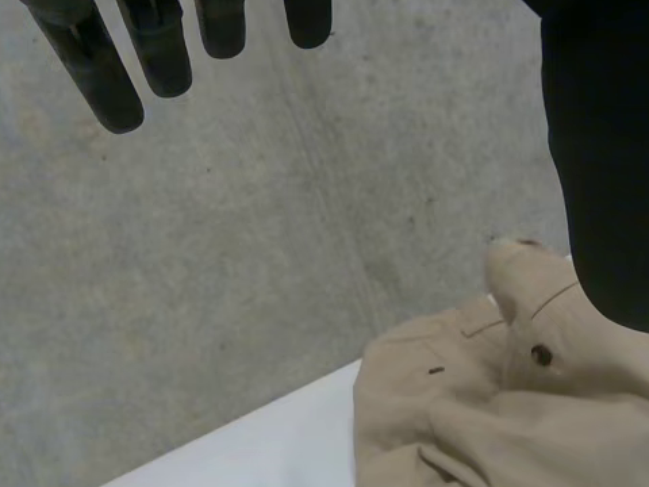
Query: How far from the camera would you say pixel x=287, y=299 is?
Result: Approximately 28.0 in.
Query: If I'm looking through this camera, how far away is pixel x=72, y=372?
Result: It's about 25.4 in away.
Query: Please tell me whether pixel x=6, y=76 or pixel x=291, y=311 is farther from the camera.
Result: The more distant is pixel x=291, y=311.
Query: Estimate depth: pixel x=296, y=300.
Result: 28.1 in.
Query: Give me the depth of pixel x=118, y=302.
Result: I'd say 25.7 in.
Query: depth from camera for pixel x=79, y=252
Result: It's 24.9 in away.
